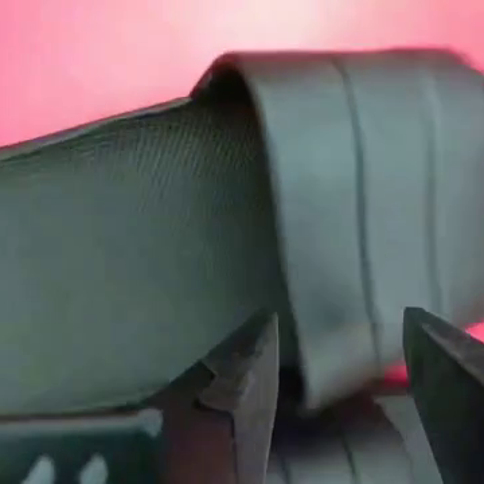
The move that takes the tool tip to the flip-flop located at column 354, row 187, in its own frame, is 0.3 cm right, 3.2 cm up and 1.2 cm forward.
